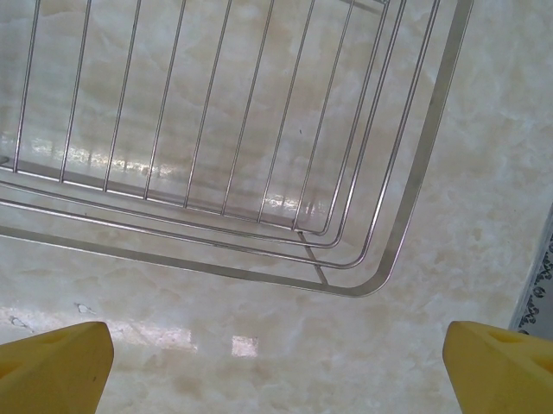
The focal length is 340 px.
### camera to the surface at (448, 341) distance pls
93 mm

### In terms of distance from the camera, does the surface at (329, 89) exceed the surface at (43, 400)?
yes

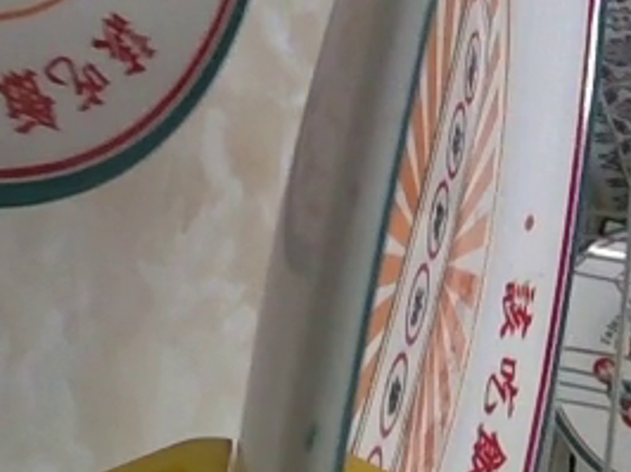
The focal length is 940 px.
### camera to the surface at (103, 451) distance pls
251 mm

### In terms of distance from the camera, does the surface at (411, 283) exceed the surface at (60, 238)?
no

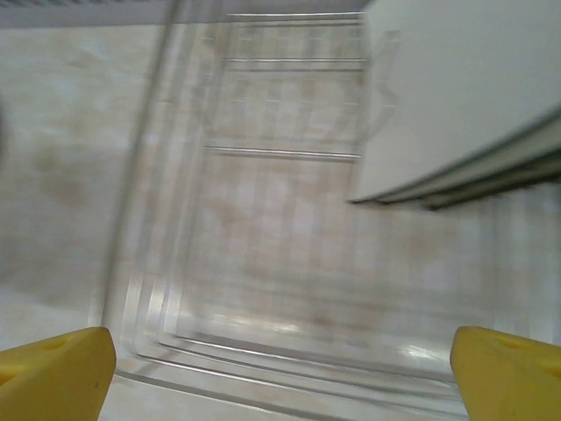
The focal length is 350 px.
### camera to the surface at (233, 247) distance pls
361 mm

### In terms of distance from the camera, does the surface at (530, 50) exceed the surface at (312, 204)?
no

